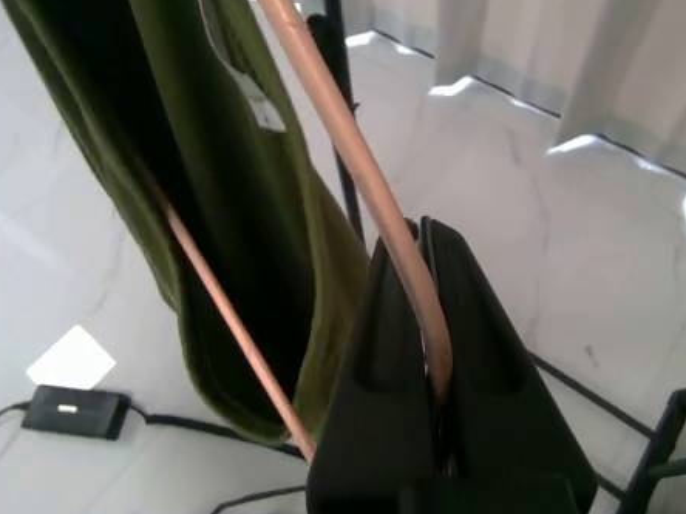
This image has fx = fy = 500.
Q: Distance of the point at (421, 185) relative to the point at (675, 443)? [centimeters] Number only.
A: 85
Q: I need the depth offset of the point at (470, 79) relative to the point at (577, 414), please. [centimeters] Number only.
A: 51
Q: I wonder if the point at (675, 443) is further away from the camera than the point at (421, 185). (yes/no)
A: No
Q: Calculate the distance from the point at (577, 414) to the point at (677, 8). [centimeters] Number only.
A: 90
